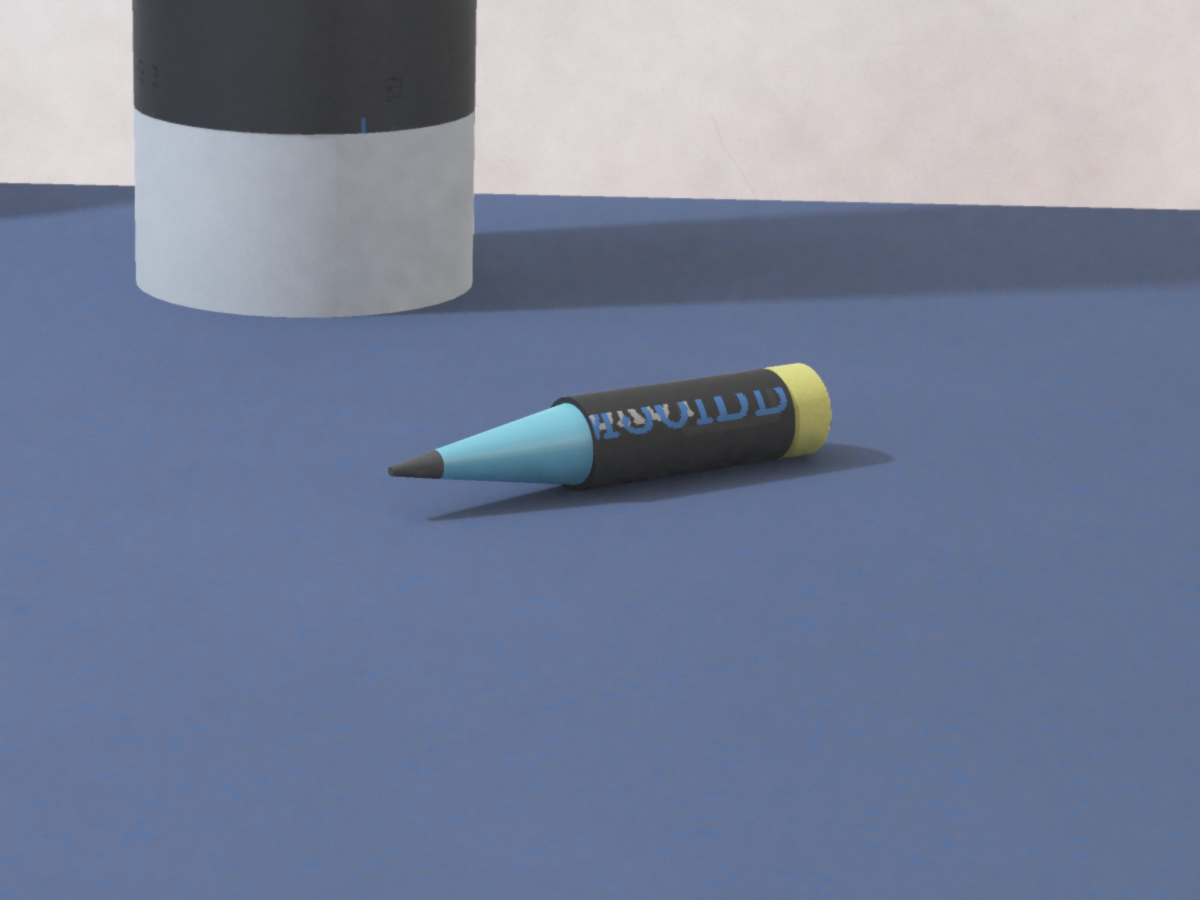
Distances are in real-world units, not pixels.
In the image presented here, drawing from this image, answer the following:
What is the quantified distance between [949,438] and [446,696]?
18.0cm

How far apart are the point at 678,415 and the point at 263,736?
0.495ft

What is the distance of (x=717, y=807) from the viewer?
0.480m

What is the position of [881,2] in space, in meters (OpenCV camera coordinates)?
(0.086, -0.136, 1.069)

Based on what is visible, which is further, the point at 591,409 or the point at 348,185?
the point at 348,185

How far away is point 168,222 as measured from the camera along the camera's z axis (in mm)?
765

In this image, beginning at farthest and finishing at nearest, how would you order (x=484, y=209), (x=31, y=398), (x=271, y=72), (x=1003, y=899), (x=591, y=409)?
1. (x=484, y=209)
2. (x=271, y=72)
3. (x=31, y=398)
4. (x=591, y=409)
5. (x=1003, y=899)

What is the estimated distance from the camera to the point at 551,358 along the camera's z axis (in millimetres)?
728

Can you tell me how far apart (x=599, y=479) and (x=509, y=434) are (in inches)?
0.76

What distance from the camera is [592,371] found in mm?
718

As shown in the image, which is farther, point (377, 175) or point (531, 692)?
point (377, 175)

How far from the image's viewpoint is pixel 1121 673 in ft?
1.769

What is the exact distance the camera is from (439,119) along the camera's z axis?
76.3 cm

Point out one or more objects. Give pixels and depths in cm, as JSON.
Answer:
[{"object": "marker", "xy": [645, 432], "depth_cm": 62.8}]

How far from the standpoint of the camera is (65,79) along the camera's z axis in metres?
1.076

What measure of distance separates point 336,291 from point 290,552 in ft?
0.575

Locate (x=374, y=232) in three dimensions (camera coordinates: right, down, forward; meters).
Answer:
(-0.049, -0.047, 0.758)

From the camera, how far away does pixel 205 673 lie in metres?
0.529
